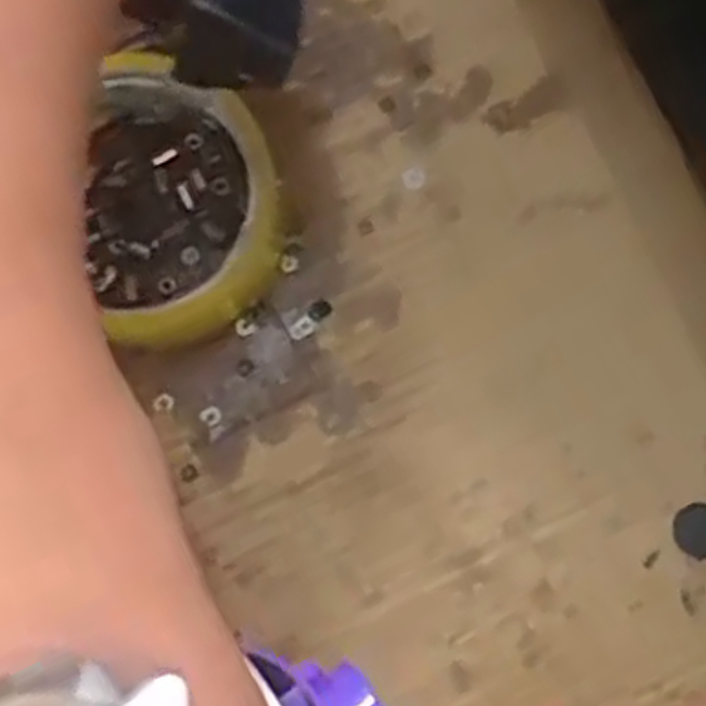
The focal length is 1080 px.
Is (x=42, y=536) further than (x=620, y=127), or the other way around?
(x=620, y=127)

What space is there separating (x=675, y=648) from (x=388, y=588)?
9.9 cm

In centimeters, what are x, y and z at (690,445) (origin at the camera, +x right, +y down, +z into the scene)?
(11.6, 3.2, 36.8)

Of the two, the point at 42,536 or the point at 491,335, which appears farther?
the point at 491,335

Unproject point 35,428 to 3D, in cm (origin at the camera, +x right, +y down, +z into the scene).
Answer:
(-6.0, 1.4, 20.6)

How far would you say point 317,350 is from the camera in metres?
0.380

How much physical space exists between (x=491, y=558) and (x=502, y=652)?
3.2 cm

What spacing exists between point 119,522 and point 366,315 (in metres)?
0.185

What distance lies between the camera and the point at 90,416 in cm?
21.0

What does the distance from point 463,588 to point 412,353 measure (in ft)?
0.269

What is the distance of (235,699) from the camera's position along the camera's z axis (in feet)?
0.687

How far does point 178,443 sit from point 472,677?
0.421 feet

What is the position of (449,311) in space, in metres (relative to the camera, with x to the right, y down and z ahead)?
(0.034, -0.015, 0.379)

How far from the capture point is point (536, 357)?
374 mm

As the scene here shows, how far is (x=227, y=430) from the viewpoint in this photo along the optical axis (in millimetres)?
376

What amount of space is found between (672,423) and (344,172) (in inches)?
5.69

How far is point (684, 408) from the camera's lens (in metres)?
0.368

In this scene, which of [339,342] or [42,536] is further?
[339,342]

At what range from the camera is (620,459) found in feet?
1.213

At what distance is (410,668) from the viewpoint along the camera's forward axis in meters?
0.365

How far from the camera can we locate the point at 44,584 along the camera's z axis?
20.4 centimetres
